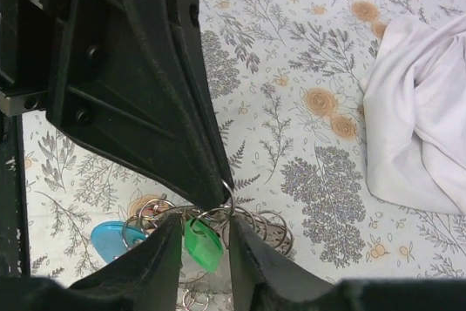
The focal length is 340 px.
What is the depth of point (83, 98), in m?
0.146
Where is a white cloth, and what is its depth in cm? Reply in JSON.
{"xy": [422, 85], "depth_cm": 35.4}
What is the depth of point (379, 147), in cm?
34.0
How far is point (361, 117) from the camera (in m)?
0.392
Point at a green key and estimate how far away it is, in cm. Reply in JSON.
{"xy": [204, 245], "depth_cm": 16.5}
